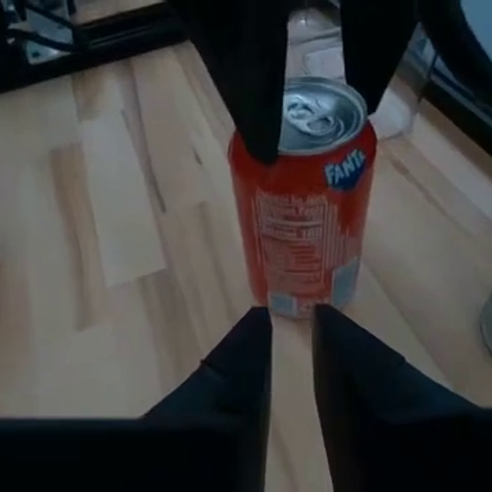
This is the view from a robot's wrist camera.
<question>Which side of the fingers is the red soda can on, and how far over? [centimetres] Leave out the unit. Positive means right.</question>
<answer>1.8</answer>
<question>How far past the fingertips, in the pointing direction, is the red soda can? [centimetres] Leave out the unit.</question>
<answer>8.4</answer>
